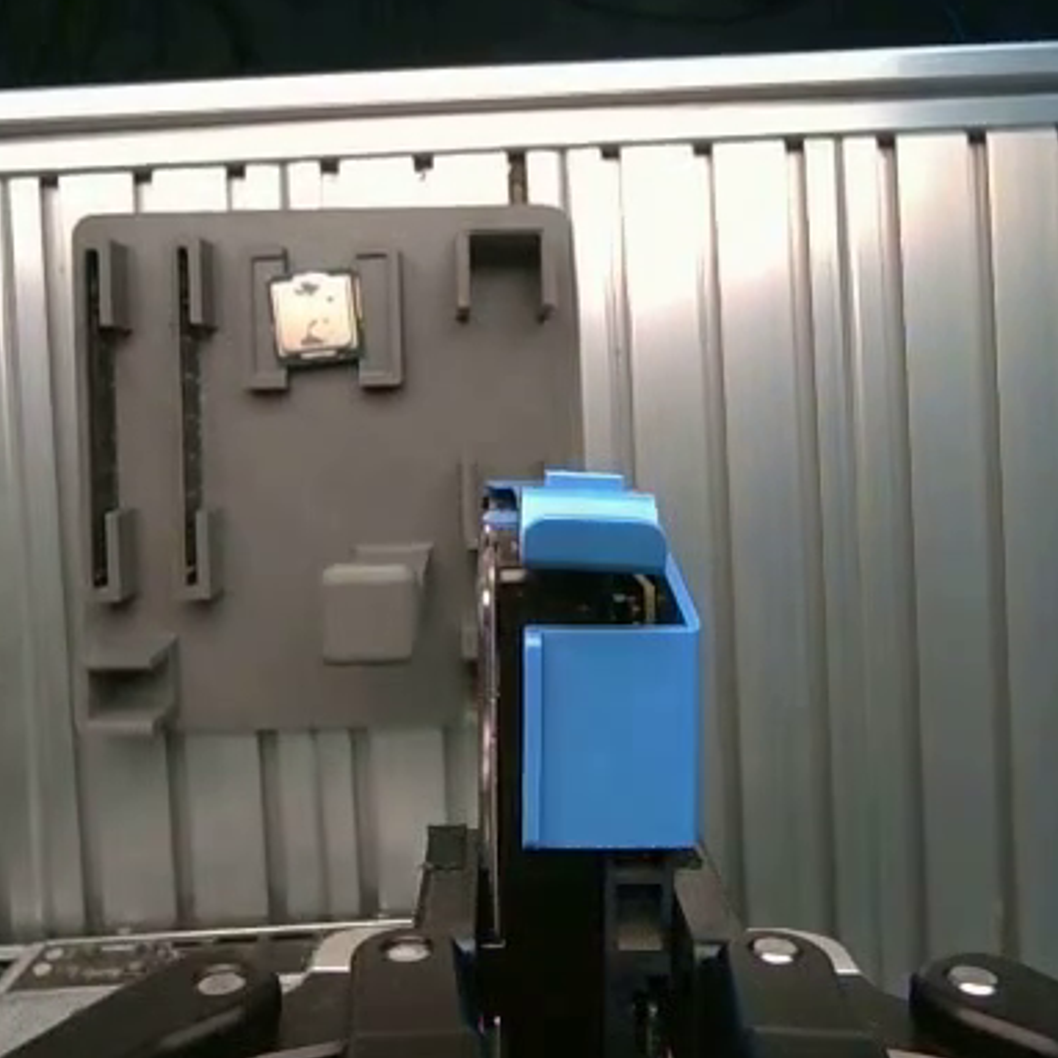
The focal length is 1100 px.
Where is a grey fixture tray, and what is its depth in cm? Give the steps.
Location: (294, 454)
Edge pixels: (323, 210), (333, 724)
Apparent size = sqrt((333 - 323)**2 + (724 - 210)**2) = 514 px
Physical size ~ 21.7 cm
Depth = focal length * physical size / apparent size = 1100 * 21.7 / 514 = 46.4 cm
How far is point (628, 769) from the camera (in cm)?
11.7
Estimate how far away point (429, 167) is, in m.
0.472
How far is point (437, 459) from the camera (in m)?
0.460
